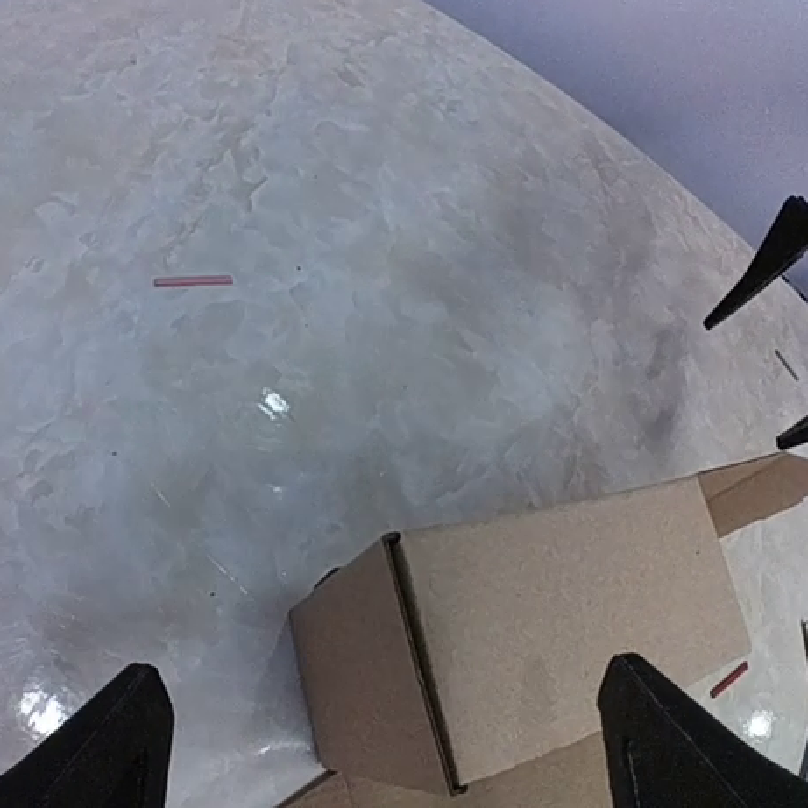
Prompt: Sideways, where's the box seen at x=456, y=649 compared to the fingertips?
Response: 1.7 centimeters right

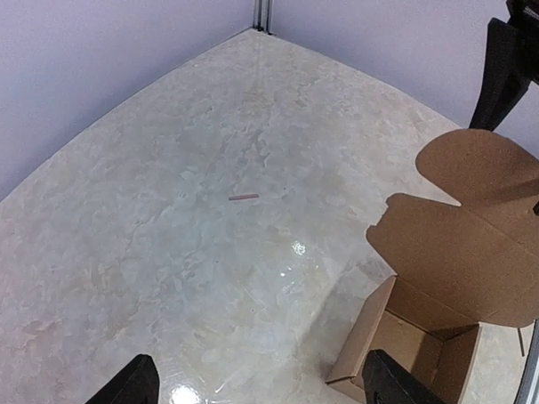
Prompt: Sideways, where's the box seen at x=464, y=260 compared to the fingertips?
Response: 15.2 centimeters right

